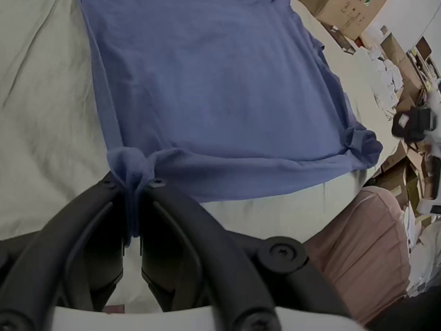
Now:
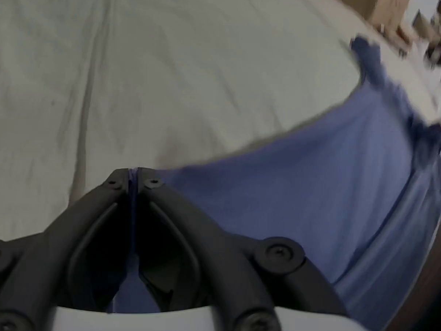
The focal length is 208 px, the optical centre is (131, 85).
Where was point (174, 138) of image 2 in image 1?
[104, 16]
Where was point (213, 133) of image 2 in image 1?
[127, 18]
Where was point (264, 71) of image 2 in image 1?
[176, 4]
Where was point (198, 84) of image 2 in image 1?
out of view
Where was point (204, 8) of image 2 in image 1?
out of view
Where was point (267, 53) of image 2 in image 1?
out of view
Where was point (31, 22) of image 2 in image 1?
out of view
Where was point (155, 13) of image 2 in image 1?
out of view
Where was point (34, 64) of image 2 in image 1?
out of view
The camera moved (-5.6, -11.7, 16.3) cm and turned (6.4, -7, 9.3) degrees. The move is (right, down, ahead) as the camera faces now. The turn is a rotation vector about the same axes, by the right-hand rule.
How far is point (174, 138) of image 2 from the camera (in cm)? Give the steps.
Match in image 1: (104, 16)
Lens distortion: small
Without the rotation = (104, 16) rotated by (-6.4, 7, -9.3) degrees = (121, 44)
Shift in y = 44 - 138 = -94 px
Pixels from centre = 44 - 85 = -41 px
Depth = (focal length * move down - pixels from centre * move ahead) / shift = (208 * (-11.7) - (-41) * 16.3) / (-94) = (-2433.6 - (-668.3)) / (-94) = -1765.3 / (-94) = 18.8 cm
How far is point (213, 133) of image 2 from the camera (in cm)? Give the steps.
Match in image 1: (127, 18)
Lens distortion: too large to triangulate
Depth: about 17.9 cm
